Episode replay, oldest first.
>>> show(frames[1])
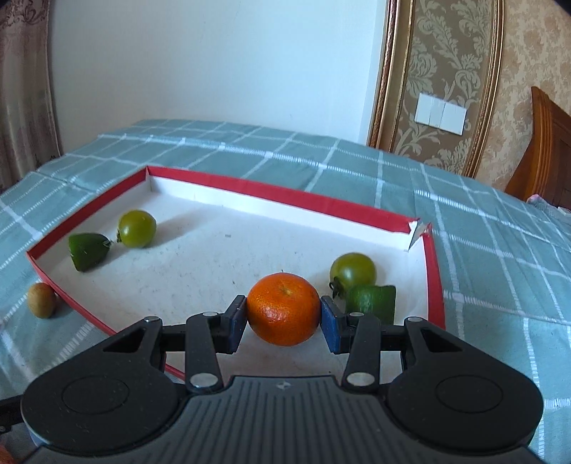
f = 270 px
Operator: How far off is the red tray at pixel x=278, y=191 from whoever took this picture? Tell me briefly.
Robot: Maybe 25.6 cm.
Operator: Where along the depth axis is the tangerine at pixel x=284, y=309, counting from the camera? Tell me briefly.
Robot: Somewhere near 11.9 cm.
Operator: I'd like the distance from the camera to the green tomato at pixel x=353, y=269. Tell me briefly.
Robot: Close to 17.8 cm.
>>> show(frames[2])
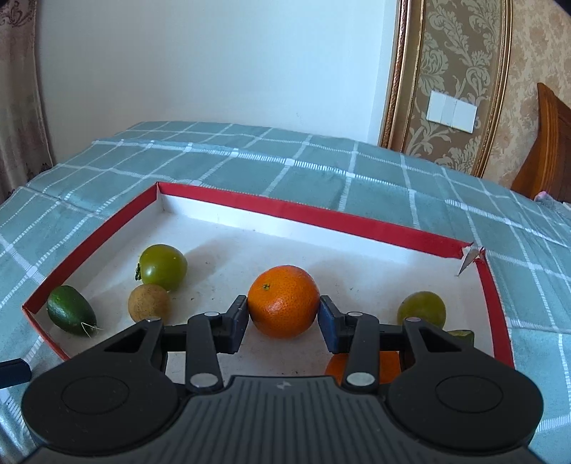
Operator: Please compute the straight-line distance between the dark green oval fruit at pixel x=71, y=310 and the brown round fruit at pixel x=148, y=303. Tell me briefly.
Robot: Looks like 5.8 cm.
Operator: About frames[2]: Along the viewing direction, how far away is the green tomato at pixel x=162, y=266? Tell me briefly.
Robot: About 16.4 cm from the camera.
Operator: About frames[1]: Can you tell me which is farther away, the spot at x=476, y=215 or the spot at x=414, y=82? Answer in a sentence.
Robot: I'd go with the spot at x=414, y=82.
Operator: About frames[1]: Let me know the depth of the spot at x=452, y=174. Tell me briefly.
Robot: Approximately 44.7 cm.
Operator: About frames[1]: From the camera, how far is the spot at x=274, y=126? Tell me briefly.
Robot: Maybe 77.7 cm.
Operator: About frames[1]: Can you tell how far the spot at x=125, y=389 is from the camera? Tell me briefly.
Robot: Approximately 4.6 cm.
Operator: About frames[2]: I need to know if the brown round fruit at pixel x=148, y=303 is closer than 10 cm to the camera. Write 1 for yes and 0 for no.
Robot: 0
